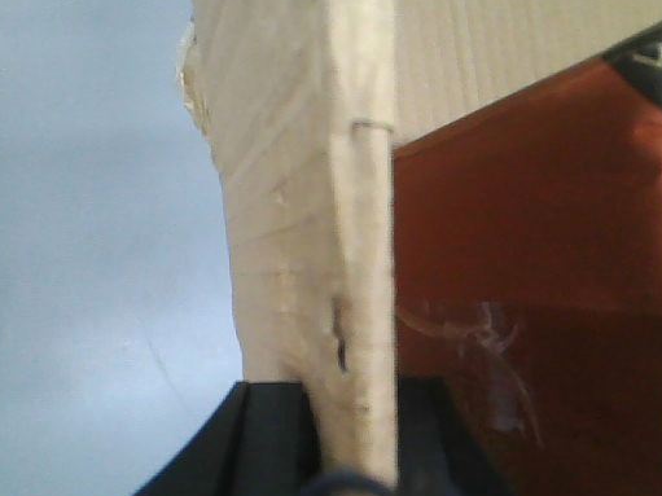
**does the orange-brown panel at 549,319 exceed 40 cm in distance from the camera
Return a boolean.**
False

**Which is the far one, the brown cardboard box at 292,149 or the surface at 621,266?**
The surface at 621,266.

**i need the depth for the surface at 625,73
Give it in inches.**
4.5 in.

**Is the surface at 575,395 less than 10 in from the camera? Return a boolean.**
True

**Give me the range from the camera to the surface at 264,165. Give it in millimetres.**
129 mm.

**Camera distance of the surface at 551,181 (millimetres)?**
142 mm.

